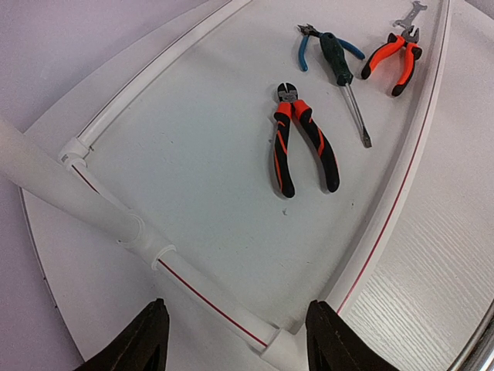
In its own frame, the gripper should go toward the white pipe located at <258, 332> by 2 centimetres right and 11 centimetres down.
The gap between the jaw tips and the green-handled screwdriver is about 36 centimetres.
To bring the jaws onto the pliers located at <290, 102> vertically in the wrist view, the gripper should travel 4 centimetres up.
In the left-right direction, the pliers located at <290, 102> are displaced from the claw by 6 centimetres right.
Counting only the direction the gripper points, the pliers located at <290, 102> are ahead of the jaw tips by 26 centimetres.
